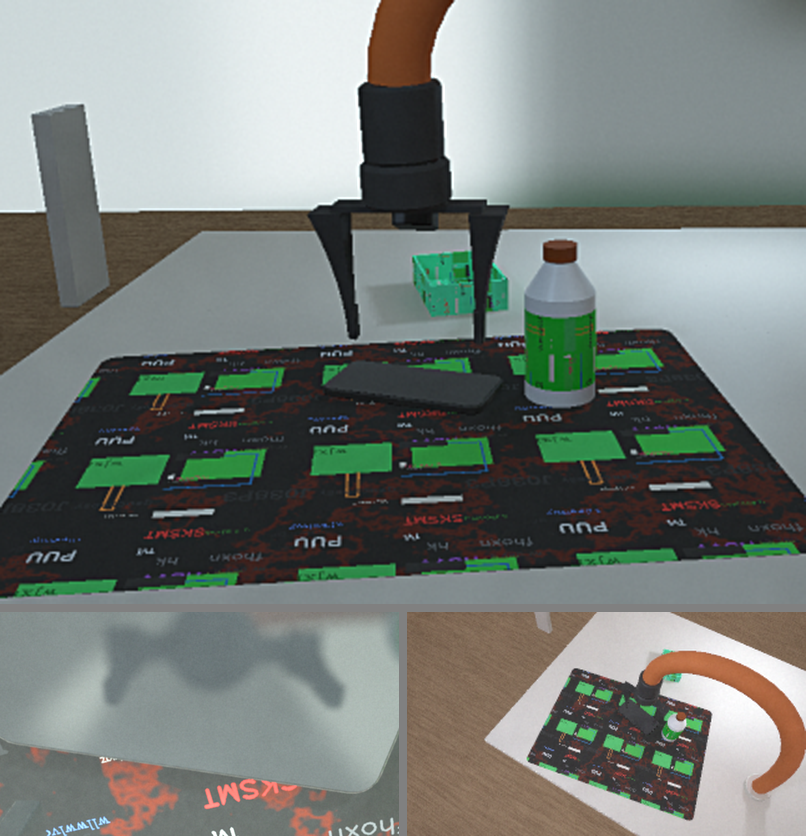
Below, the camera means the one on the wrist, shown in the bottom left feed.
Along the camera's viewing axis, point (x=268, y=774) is 15.4 centimetres out.
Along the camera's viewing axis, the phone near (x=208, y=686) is 13.9 centimetres out.
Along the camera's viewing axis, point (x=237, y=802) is 16.9 centimetres out.
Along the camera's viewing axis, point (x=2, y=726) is 14.5 centimetres out.
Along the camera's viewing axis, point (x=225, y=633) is 13.1 centimetres out.
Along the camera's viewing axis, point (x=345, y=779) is 15.5 centimetres out.
